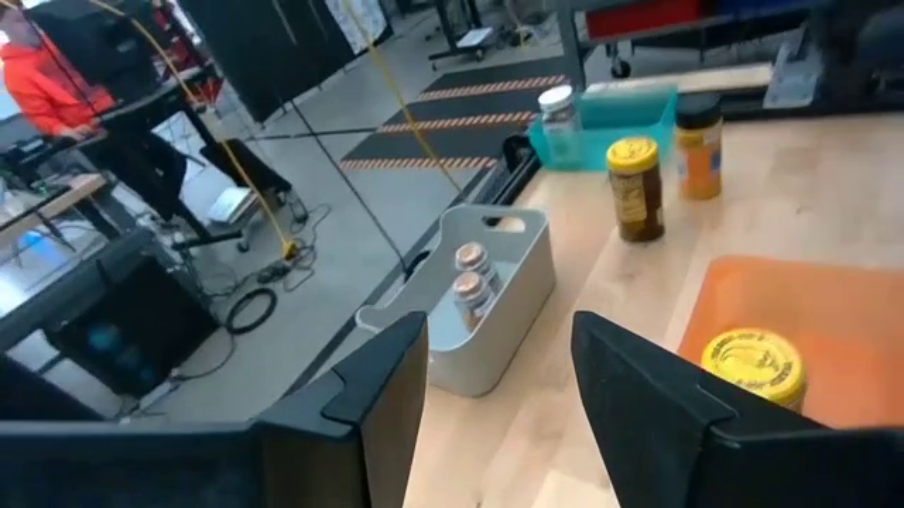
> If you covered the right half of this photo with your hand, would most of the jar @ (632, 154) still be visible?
no
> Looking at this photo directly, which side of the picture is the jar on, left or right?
right
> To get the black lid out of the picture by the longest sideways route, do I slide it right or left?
left
